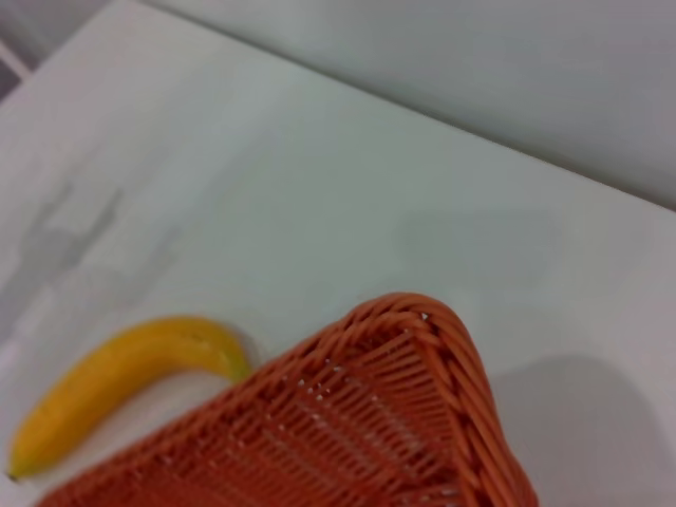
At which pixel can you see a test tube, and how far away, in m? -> I can't see the test tube here.
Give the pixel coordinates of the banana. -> x=117, y=381
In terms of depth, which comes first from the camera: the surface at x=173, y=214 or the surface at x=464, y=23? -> The closer one is the surface at x=464, y=23.
